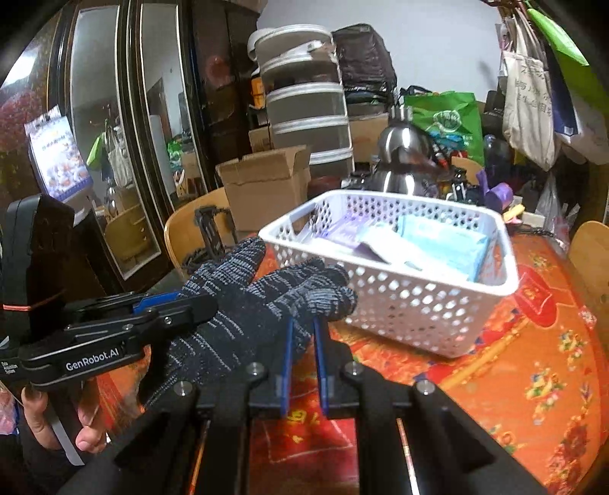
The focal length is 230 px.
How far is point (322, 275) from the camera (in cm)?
14.9
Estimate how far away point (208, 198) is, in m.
0.69
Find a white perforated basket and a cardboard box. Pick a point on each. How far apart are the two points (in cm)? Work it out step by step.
White perforated basket: at (434, 315), depth ~ 19.0 cm
Cardboard box: at (265, 184), depth ~ 52.4 cm
Offset in the image plane ~ 31.2 cm
Depth offset = 52.4 - 19.0 = 33.4 cm
Distance = sqrt(offset in the image plane**2 + depth offset**2) = sqrt(31.2**2 + 33.4**2) = 45.7 cm
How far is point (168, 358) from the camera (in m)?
0.11
